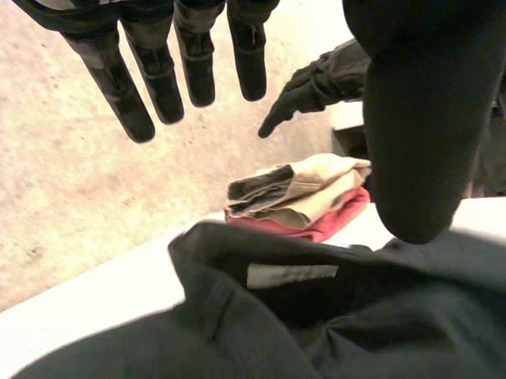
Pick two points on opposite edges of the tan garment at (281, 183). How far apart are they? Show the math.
True size ~ 23.2 cm
Edge pixels: (226, 204), (351, 157)
Size in the image = sqrt((351 - 226)**2 + (204 - 157)**2) = 134 px
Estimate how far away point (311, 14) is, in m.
1.550
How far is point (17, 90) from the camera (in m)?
0.550
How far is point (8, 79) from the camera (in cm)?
54.0
